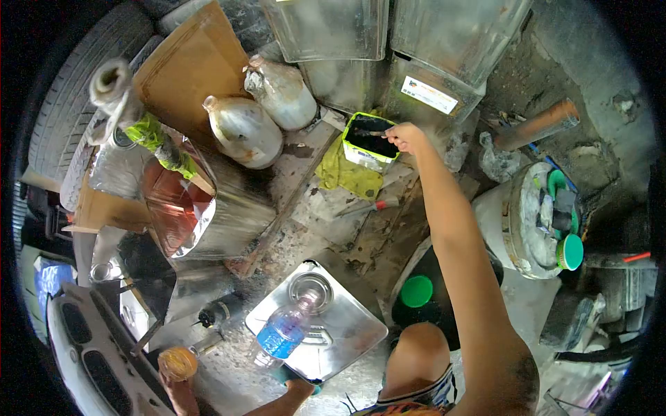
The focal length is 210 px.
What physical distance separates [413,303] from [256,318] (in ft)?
1.351

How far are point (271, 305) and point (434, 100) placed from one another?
615 mm

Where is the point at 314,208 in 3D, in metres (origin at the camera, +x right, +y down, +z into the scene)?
(-0.087, -0.014, 0.714)

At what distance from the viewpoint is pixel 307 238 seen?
707 mm

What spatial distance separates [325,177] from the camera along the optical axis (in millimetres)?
697

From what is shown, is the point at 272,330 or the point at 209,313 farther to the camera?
the point at 209,313

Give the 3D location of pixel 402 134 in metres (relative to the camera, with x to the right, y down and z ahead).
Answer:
(0.143, -0.180, 0.451)

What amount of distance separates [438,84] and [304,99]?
39.1 centimetres

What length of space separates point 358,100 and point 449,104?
0.290 meters

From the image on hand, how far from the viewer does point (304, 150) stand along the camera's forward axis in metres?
0.679

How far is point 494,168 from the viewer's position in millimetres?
686

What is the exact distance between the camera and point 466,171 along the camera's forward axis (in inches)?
26.63

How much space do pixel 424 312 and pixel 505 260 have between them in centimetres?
28.0

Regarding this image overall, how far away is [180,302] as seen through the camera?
1.575 feet

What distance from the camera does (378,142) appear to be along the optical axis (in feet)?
2.216

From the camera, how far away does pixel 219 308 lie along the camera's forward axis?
54.6 centimetres

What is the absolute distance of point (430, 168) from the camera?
35.2cm

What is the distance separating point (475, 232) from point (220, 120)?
0.581 metres

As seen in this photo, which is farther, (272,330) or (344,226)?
(344,226)

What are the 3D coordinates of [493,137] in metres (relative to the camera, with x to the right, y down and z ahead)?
(0.653, -0.321, 0.688)
